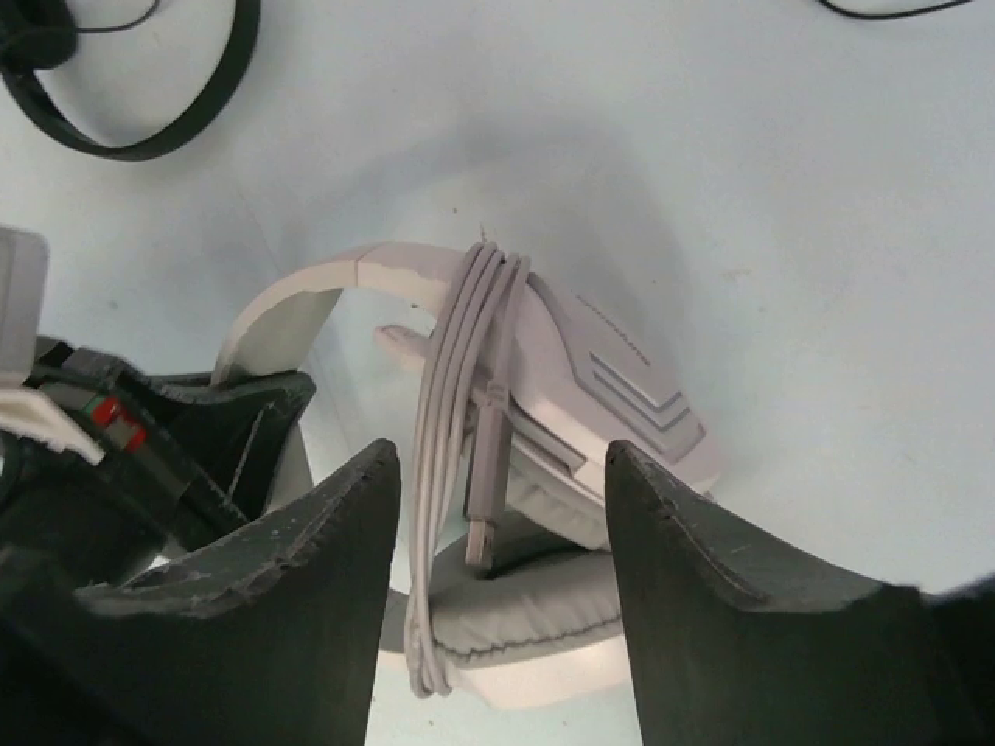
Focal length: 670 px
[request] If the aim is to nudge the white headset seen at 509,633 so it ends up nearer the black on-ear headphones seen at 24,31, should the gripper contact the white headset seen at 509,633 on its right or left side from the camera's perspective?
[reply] right
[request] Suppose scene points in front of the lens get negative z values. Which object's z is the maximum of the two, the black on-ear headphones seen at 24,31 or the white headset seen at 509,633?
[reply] the white headset
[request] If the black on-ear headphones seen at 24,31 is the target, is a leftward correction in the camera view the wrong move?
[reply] no
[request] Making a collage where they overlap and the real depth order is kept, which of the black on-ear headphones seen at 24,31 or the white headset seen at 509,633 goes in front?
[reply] the white headset
